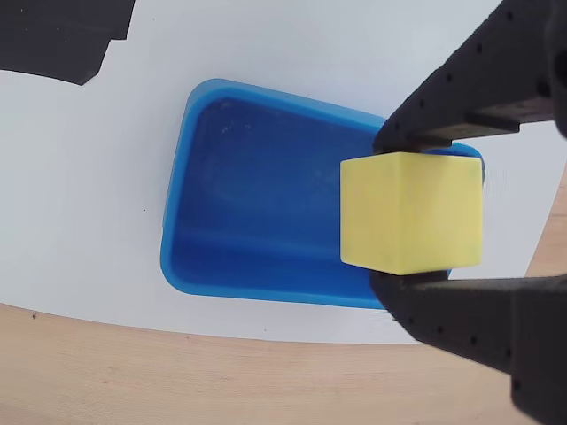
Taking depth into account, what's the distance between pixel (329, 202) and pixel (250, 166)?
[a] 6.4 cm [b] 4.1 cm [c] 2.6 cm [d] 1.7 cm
b
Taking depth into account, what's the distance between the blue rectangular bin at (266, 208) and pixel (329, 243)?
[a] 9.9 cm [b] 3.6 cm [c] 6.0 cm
b
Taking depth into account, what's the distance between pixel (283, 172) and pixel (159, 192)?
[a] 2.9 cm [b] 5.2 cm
b
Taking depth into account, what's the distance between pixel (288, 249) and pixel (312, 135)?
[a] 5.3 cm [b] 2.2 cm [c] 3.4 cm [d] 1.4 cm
a
